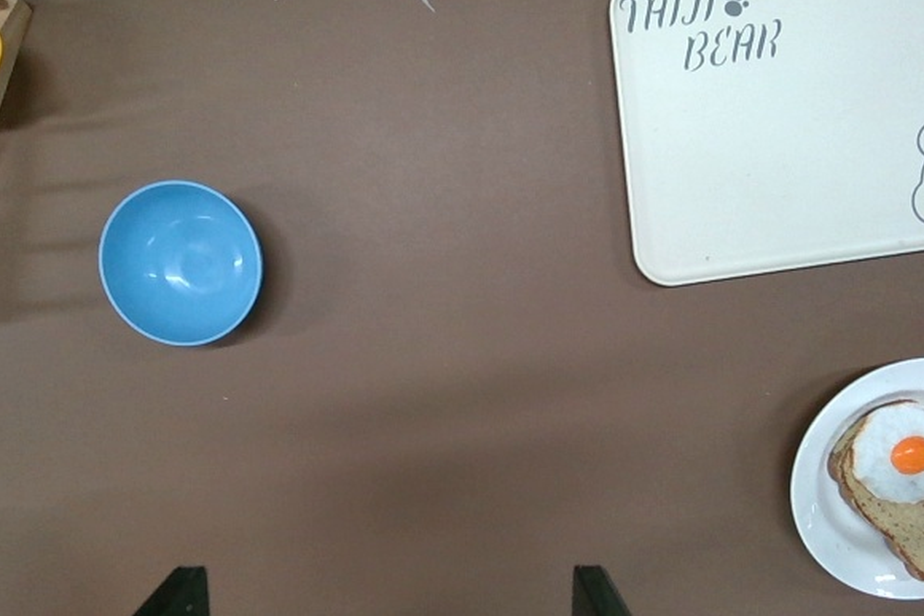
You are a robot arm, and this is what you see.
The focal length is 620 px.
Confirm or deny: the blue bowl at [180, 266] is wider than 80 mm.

Yep.

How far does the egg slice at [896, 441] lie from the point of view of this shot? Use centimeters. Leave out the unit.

52.3

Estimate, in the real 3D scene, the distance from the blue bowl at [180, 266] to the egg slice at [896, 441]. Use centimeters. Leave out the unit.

64.2

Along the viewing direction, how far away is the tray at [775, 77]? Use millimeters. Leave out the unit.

517

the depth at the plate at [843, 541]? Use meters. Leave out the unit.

0.556

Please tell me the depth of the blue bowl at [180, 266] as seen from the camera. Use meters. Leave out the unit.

0.552

